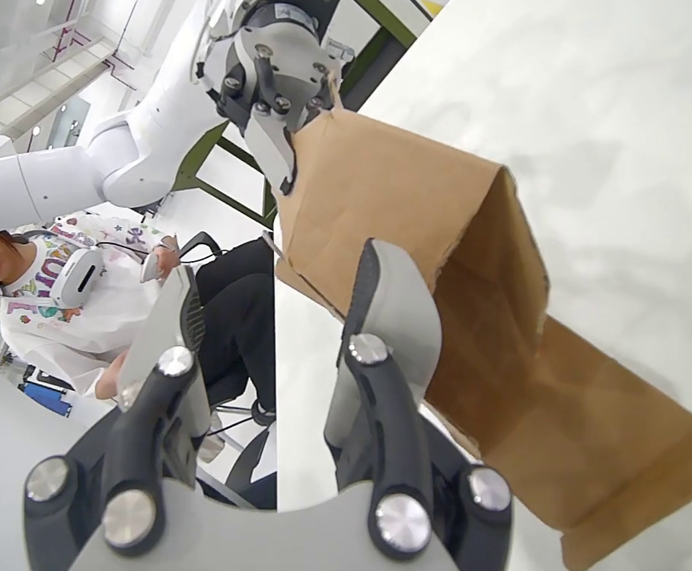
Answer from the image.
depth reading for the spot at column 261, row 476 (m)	0.826
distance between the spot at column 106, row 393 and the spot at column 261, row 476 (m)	0.415
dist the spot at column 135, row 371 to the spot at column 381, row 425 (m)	0.055
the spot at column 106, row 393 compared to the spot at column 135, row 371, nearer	spot at column 135, row 371
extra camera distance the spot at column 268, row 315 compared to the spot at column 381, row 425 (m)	0.637
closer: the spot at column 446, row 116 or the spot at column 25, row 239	spot at column 446, row 116
